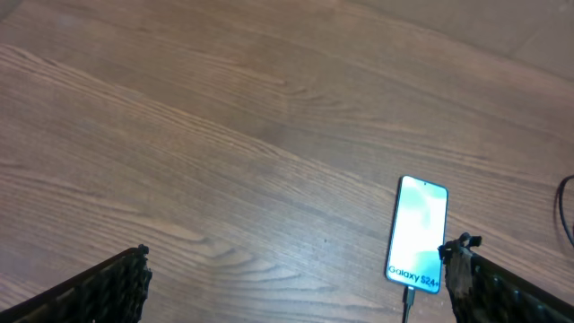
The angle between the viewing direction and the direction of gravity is 23 degrees.
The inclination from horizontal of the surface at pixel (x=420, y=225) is 1 degree.
